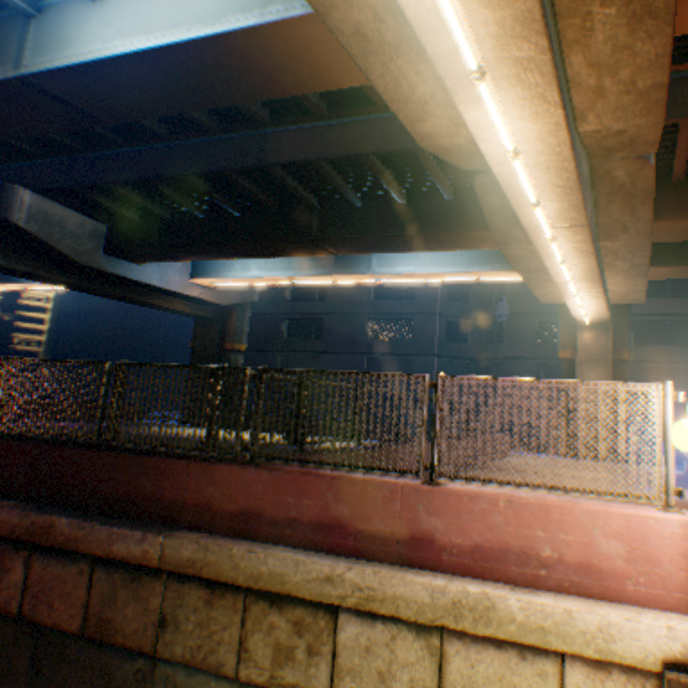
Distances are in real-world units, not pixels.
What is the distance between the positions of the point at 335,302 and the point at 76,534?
1466 inches

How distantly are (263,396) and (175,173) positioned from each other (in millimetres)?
14847

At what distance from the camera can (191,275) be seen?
31048 millimetres

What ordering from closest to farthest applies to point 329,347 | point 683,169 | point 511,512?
point 511,512 → point 683,169 → point 329,347

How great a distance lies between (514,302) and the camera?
38.5 meters

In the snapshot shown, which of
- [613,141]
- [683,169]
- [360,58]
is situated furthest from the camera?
[683,169]

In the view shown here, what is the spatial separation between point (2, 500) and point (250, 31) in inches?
321

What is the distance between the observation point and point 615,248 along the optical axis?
16167 mm

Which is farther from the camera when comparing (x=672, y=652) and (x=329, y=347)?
(x=329, y=347)

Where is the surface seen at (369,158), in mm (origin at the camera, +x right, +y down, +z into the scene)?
(816, -5698, 17135)

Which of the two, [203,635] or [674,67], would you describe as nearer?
[203,635]

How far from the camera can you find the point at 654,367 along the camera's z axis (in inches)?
1343

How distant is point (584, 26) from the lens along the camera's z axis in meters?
6.87

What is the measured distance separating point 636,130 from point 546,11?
4.43 metres

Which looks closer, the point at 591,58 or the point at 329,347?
the point at 591,58

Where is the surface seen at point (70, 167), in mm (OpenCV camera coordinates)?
(-10257, -6817, 22655)

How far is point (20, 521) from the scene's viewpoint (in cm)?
881

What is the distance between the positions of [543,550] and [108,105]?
471 inches

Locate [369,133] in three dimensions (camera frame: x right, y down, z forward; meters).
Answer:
(0.80, -6.38, 16.84)

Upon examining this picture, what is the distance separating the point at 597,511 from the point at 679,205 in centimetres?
1369

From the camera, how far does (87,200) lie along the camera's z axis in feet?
80.4

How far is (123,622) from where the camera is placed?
797cm

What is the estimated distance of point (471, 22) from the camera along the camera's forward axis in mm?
6221
